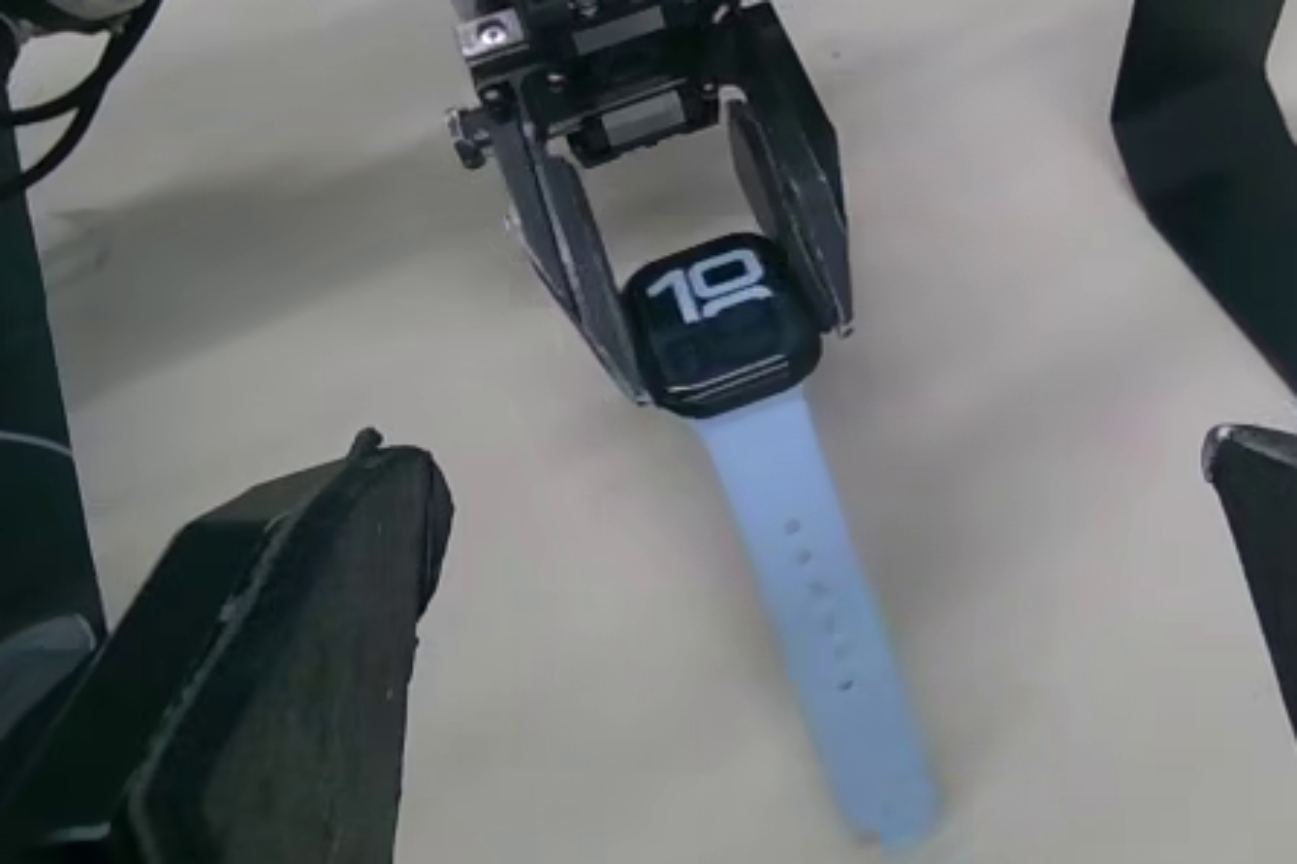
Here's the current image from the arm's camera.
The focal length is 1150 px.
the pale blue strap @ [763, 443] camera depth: 21.3 centimetres.
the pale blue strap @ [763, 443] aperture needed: 1.9 centimetres.
